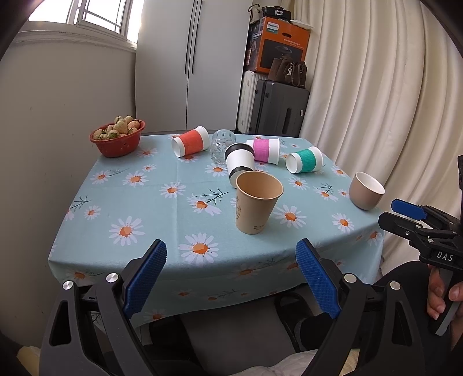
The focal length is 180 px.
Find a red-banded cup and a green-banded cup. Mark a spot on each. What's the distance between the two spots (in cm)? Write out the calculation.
Red-banded cup: at (191, 142), depth ≈ 45.0 cm
Green-banded cup: at (305, 160), depth ≈ 44.0 cm
Difference across the image ≈ 30.5 cm
Depth difference = 45.0 − 44.0 = 1.0 cm
Total distance = √(difference across the image² + depth difference²) = √(30.5² + 1.0²) = 30.5 cm
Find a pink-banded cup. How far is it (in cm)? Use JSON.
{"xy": [265, 150], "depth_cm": 46.0}
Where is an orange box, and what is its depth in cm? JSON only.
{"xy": [278, 48], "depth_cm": 105.9}
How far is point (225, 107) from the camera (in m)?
1.596
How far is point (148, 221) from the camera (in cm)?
28.4
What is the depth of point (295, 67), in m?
1.047
